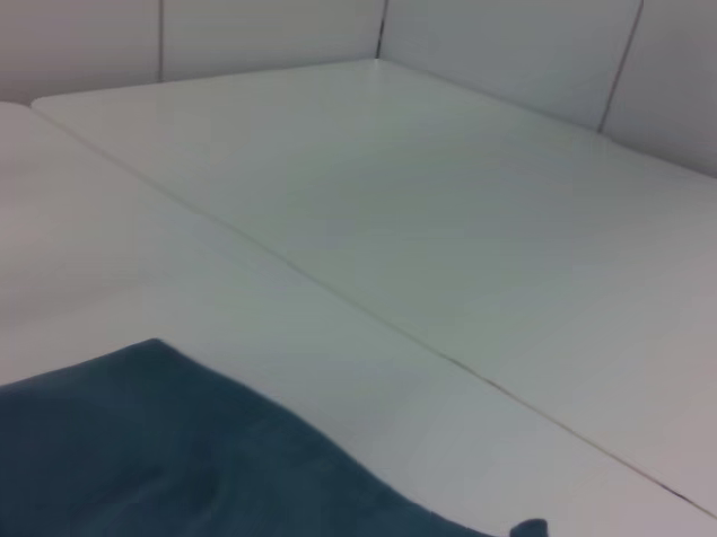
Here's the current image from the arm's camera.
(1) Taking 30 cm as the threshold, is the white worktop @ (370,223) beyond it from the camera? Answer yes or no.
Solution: Yes
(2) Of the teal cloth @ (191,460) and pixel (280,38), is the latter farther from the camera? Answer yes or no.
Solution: Yes
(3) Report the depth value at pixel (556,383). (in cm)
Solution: 44.5
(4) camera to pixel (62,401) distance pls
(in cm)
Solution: 33.1
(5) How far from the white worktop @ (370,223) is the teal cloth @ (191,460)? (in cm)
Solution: 34.9
